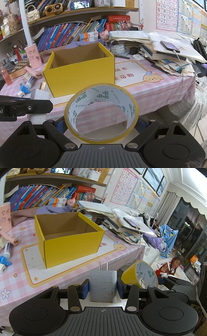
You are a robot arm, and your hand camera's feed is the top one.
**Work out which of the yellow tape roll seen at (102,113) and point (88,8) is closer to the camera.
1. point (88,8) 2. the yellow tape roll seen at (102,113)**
2

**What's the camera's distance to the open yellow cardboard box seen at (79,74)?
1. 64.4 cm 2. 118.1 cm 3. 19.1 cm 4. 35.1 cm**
4

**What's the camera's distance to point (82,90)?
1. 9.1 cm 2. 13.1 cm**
2

